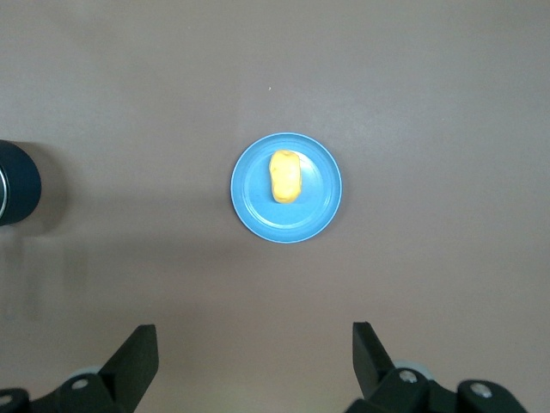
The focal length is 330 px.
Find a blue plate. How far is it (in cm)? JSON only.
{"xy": [296, 221], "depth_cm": 61.0}
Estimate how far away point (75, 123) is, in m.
0.602
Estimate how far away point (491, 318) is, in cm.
63.7
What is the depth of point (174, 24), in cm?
57.3
